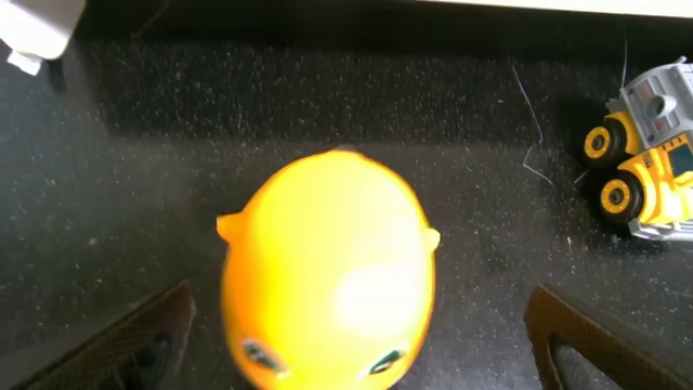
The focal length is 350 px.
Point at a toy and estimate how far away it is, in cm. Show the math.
Position in the image: (645, 131)
Edges: (638, 77), (638, 235)
Span in pixels = 235 - 77 = 158 px
Physical span ≈ 10.3 cm
Distance from the camera = focal length · physical span / span in pixels = 350 · 10.3 / 158 = 22.8 cm
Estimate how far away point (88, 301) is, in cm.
20.0
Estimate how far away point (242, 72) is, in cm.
28.5
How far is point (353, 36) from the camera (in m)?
0.311
